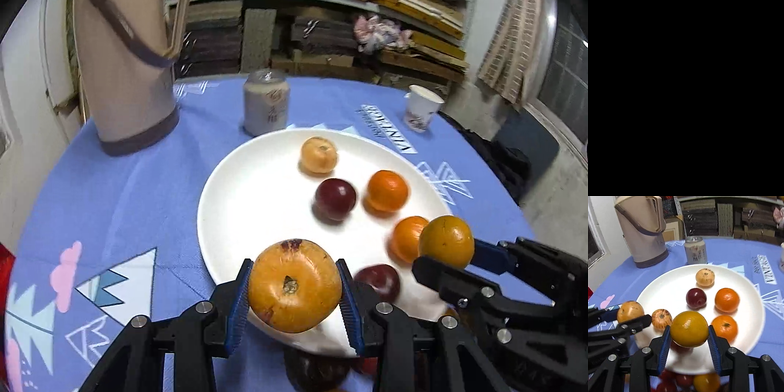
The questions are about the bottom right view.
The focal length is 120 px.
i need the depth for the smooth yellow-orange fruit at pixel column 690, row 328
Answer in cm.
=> about 9.7cm
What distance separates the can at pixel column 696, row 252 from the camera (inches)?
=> about 12.3in
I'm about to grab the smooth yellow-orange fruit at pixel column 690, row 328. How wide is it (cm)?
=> about 3.5cm
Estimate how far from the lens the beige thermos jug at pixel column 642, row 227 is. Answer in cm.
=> about 30.1cm
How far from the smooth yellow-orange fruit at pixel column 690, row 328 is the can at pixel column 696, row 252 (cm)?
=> about 26.9cm
